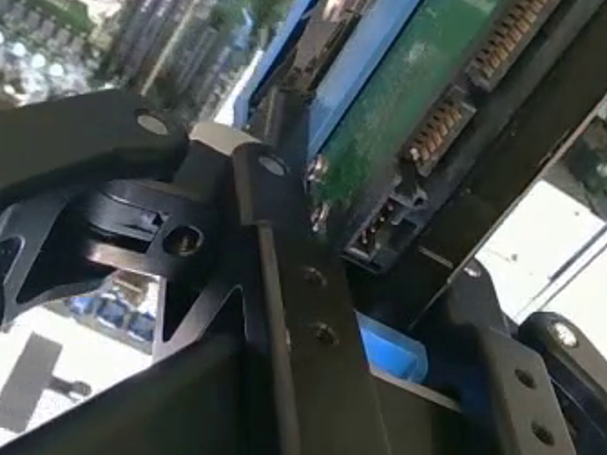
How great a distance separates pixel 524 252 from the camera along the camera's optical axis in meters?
0.37

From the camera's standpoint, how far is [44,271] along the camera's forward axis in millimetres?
102

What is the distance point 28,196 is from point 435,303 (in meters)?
0.07

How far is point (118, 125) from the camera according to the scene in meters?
0.10

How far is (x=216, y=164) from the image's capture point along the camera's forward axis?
0.12m

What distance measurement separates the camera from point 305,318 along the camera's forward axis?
0.282 feet

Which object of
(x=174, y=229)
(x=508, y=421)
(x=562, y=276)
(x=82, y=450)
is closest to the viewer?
(x=82, y=450)

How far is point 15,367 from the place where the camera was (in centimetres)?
65.9

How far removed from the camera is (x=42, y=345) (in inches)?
25.28

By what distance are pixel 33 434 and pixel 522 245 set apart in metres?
0.33

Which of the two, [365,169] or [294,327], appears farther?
[365,169]

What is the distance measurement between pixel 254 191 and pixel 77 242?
0.03m

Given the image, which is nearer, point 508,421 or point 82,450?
point 82,450

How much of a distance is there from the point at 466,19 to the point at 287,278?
0.05 metres

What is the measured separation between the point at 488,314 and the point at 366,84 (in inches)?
1.84

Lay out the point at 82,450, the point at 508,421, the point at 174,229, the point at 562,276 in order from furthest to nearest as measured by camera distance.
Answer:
1. the point at 562,276
2. the point at 174,229
3. the point at 508,421
4. the point at 82,450

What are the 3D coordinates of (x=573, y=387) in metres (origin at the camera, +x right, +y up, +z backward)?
(0.042, -0.025, -0.112)

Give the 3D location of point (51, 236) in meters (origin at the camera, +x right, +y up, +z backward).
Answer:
(-0.034, -0.001, -0.098)

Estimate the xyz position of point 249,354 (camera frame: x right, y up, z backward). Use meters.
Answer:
(-0.006, -0.015, -0.085)

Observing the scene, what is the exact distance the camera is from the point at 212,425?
7.7 cm

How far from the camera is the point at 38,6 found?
0.46m

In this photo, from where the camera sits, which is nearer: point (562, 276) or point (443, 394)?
point (443, 394)

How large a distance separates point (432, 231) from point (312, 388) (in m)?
0.04
